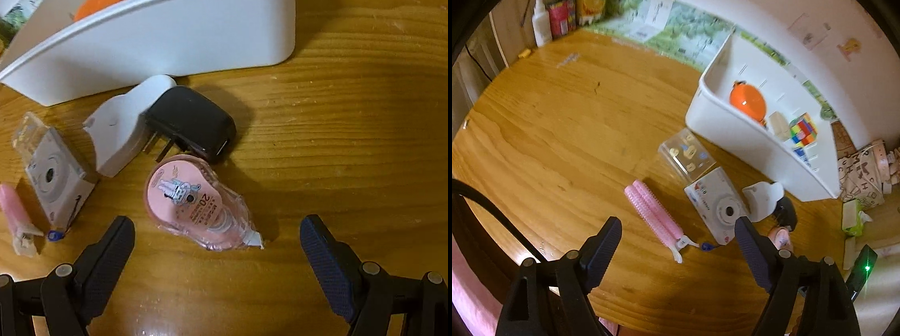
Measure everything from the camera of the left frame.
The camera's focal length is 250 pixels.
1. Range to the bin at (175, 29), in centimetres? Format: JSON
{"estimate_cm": 14.0}
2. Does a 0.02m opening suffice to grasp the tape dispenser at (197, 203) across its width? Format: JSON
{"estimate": false}
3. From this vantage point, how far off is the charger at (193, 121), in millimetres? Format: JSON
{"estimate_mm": 149}
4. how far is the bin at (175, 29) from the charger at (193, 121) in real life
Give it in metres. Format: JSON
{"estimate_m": 0.061}
